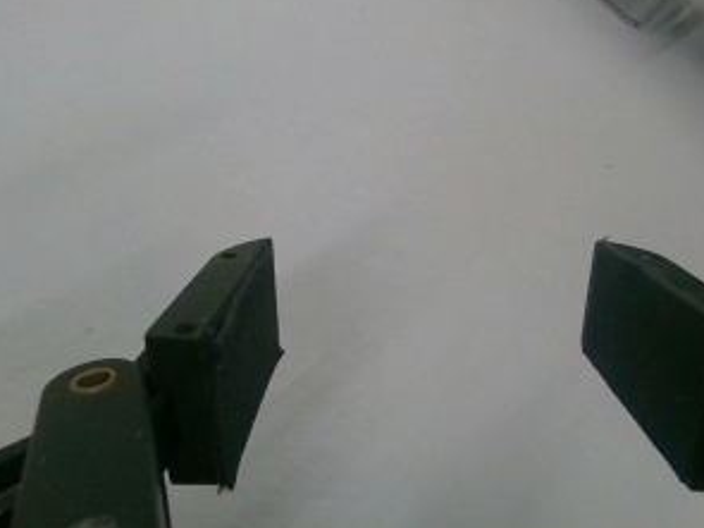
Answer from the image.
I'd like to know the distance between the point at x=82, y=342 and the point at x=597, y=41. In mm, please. ~307 millimeters.
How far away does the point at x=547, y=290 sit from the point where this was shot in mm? ~201 millimeters.
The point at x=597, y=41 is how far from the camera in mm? ~297 millimeters.
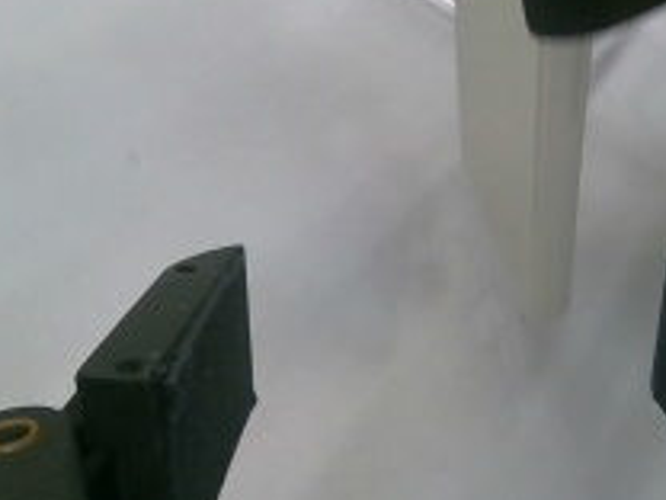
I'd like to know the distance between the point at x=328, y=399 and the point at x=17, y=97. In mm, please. ~141 millimeters.
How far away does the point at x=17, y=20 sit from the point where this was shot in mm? ~255 millimeters.
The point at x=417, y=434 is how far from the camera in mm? ~203 millimeters.
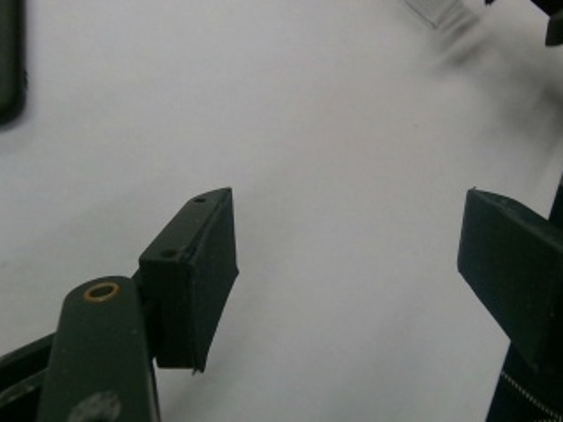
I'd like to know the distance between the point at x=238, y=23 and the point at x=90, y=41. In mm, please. ~87 millimeters.
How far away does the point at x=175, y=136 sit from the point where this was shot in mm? ~185 millimeters.
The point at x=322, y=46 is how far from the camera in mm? ~258 millimeters.
